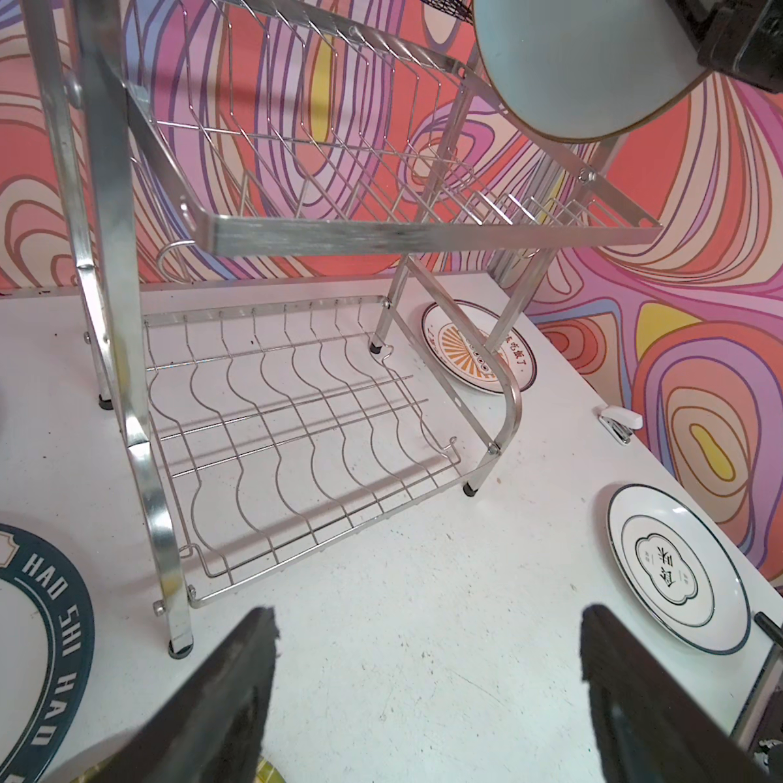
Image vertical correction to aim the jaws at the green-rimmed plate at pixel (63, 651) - down
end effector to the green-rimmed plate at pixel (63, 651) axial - 12.4 centimeters
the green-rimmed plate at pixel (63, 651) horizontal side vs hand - left
